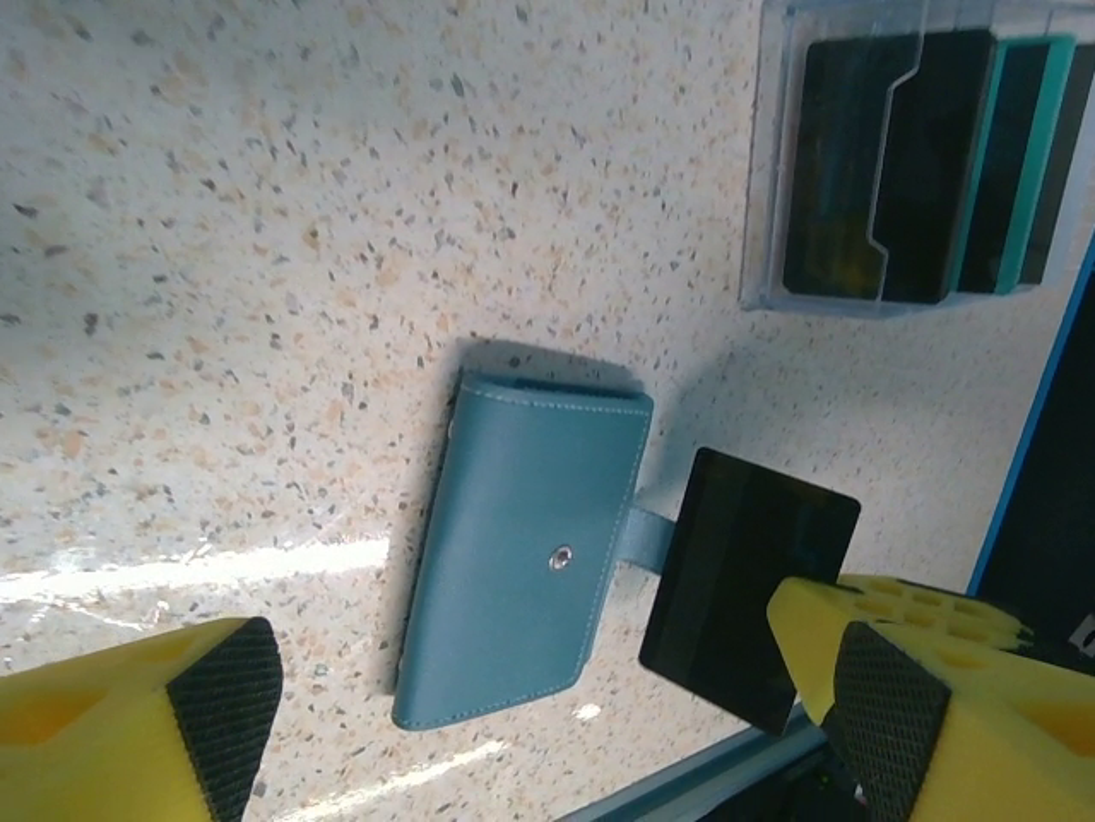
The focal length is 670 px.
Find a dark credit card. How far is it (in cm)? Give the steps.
Pixel: (745, 583)
Endpoints: (703, 698), (781, 473)
Apparent size = sqrt((781 - 703)^2 + (698 - 473)^2) = 238 px
Actual size: about 8.2 cm
Depth = focal length * actual size / apparent size = 670 * 8.2 / 238 = 23.1 cm
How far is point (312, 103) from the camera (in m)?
0.142
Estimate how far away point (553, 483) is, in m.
0.198
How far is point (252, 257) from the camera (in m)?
0.143
